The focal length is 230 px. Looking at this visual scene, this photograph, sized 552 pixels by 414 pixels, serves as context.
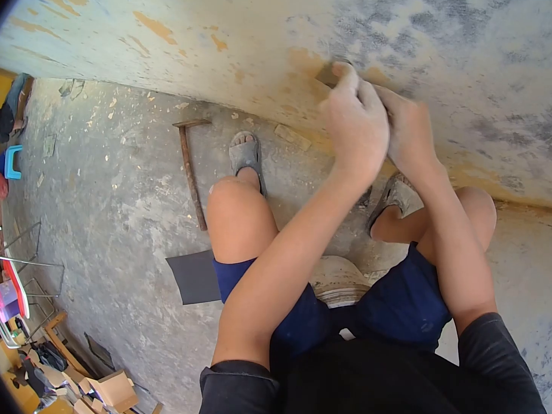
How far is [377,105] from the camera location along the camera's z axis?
22.9 cm

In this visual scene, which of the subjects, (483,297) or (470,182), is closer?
(483,297)

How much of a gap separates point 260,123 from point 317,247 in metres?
0.653

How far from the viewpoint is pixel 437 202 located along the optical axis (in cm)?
24.0

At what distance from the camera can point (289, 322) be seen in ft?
1.113

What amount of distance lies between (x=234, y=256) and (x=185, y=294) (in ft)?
2.483

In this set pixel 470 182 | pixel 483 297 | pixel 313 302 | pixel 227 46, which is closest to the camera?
pixel 483 297

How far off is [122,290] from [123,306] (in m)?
0.123

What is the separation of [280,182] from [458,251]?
640mm

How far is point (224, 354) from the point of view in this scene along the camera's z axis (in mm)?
228

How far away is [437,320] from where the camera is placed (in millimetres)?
303

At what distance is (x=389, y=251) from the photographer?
0.812 metres

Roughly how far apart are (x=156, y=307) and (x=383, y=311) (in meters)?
1.048

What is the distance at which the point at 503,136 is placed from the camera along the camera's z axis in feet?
0.661

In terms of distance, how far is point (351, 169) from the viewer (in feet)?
0.764

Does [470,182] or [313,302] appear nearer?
[313,302]

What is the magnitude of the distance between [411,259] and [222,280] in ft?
1.120

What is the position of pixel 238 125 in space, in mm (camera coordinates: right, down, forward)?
(-144, -297, 814)

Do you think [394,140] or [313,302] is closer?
[394,140]

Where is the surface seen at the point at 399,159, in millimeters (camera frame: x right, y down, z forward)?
(148, -58, 250)

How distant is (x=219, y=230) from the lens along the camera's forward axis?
12.25 inches

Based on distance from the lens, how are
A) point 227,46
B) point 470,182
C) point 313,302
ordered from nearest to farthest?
point 227,46 < point 313,302 < point 470,182

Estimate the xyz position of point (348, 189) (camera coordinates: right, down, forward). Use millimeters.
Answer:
(76, -19, 237)
